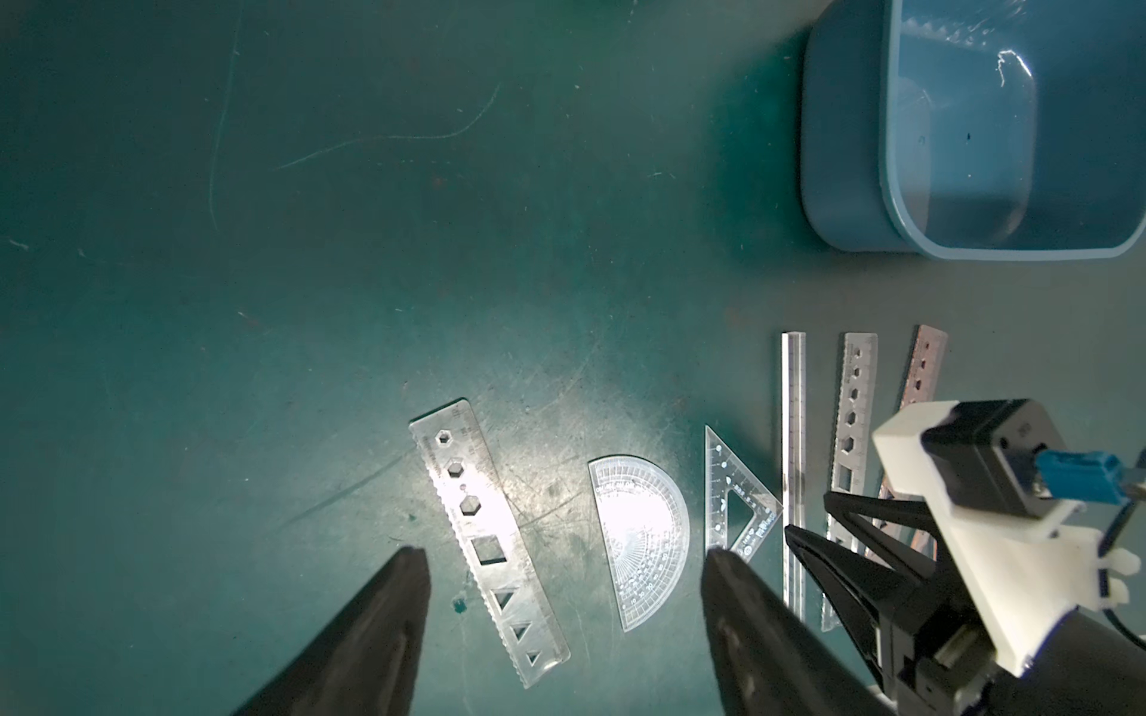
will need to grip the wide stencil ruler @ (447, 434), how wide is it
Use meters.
0.031 m
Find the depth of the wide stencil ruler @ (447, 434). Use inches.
8.1 in
